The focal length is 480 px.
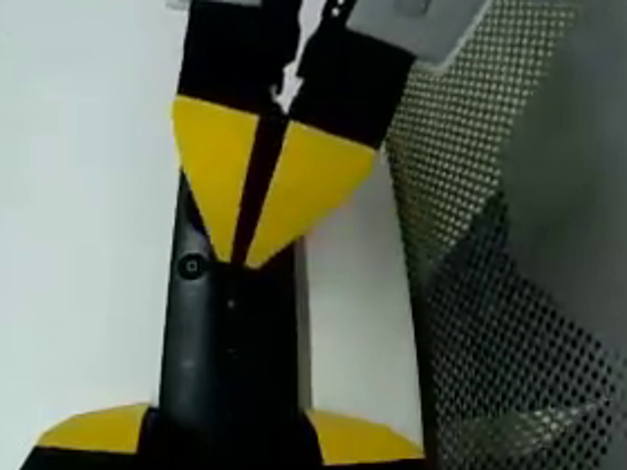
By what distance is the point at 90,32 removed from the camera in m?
0.21

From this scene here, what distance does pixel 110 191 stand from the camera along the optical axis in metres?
0.17

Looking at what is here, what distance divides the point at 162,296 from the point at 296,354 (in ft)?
0.16

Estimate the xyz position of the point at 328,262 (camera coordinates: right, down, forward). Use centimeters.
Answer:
(0.5, 1.0, 16.8)

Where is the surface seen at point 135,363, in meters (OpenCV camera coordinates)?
(-0.055, 0.043, 0.141)

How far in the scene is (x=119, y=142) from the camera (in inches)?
7.02

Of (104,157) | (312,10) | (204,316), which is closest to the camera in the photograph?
(204,316)

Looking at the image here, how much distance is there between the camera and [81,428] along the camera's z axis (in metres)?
0.09

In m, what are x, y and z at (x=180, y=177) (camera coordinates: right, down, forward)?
(-0.049, -0.021, 0.170)

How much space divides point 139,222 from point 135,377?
57mm

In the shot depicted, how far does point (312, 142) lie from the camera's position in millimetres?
120

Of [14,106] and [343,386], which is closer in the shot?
[343,386]

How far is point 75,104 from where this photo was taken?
184 mm

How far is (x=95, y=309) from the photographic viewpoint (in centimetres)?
14.6

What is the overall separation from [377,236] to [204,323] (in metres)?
0.07

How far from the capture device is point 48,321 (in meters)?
0.14

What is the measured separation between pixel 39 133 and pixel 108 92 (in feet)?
0.12

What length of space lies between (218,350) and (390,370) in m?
0.06

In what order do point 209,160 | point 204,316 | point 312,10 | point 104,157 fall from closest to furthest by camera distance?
point 209,160
point 204,316
point 104,157
point 312,10

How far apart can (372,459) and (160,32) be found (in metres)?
0.21

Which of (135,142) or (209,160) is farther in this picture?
(135,142)

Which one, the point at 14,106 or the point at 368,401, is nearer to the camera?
the point at 368,401

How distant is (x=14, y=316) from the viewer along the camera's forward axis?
5.47 inches
